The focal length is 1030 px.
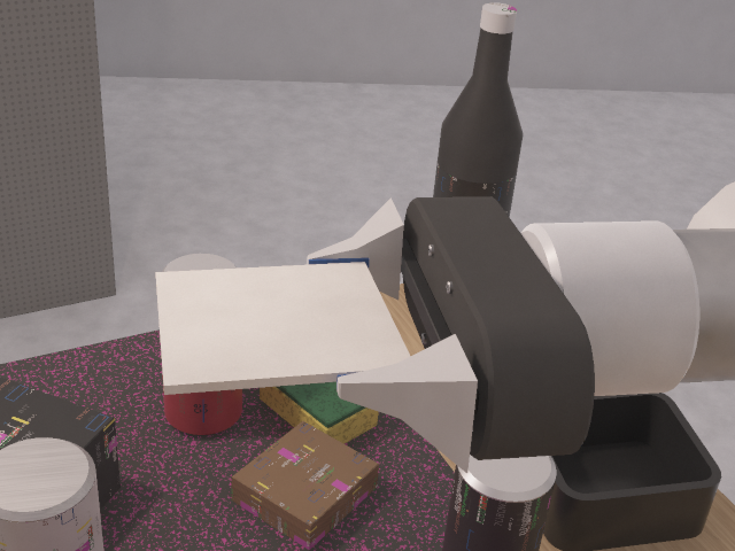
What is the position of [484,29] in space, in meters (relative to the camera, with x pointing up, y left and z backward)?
(0.214, -0.101, -0.895)

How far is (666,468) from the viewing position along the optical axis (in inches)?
33.62

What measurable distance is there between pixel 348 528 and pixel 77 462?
21.8 cm

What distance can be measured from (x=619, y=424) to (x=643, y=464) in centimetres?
3.8

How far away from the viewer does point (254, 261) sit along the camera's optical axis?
2692mm

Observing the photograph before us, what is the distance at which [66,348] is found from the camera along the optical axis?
2.338m

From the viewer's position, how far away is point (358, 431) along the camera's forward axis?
86.4 centimetres

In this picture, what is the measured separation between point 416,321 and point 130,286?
2.177 m

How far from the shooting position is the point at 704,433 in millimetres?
2242

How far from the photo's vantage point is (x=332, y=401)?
2.794 feet

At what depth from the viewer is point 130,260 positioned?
265.6cm

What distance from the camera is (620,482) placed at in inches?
33.07

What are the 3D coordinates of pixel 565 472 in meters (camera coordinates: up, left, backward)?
(-0.162, -0.163, -0.846)

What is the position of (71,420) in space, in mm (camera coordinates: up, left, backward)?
(-105, 214, -756)

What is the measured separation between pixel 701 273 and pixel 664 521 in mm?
423

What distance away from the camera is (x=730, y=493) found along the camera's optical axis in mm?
2092
